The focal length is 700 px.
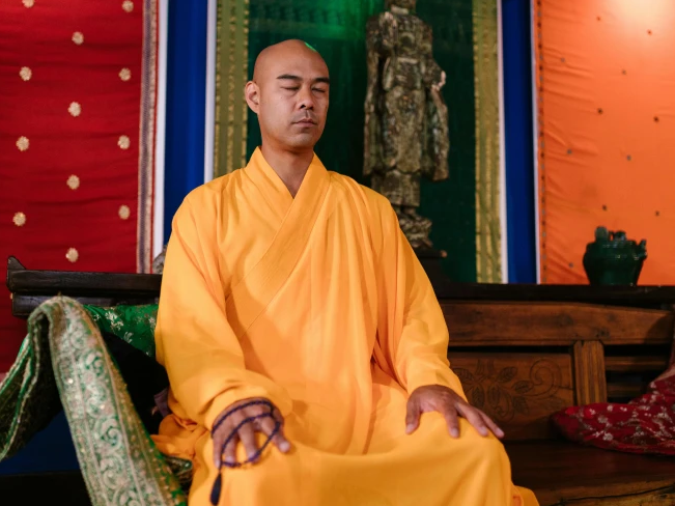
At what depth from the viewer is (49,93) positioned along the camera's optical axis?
3.22 meters

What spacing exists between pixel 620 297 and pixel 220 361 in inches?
83.5

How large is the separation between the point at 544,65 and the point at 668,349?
1853 mm

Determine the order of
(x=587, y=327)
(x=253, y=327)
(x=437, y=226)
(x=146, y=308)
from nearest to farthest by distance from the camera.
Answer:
(x=253, y=327) < (x=146, y=308) < (x=587, y=327) < (x=437, y=226)

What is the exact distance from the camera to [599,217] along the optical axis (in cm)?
417

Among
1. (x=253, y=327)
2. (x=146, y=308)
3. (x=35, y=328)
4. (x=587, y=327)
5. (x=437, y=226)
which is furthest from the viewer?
(x=437, y=226)

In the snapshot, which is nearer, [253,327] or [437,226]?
[253,327]

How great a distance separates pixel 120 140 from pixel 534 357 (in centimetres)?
209

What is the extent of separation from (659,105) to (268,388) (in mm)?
3731

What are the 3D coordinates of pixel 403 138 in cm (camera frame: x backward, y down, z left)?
(-344, -56, -32)

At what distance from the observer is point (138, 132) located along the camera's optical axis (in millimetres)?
3323

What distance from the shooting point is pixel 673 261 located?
14.1ft

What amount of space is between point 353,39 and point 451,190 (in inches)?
38.8

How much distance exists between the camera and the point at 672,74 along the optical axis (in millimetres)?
4422

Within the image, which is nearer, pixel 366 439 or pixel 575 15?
pixel 366 439

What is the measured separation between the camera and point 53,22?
3.25 metres

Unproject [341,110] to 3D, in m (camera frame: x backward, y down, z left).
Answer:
(-3.76, -0.76, -0.02)

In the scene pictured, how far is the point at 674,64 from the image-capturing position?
4.44 meters

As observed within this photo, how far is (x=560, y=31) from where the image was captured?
418 centimetres

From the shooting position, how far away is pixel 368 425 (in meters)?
1.69

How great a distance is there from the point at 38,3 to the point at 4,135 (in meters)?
0.64

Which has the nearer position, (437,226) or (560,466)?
(560,466)

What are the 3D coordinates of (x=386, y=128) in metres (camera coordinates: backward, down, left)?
(-3.45, -0.61, -0.24)
